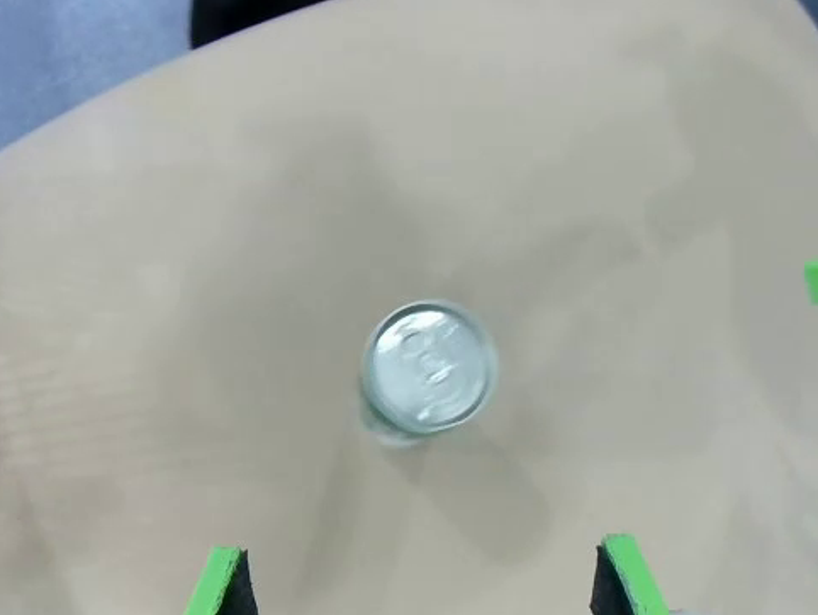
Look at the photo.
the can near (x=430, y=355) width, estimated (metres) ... 0.054
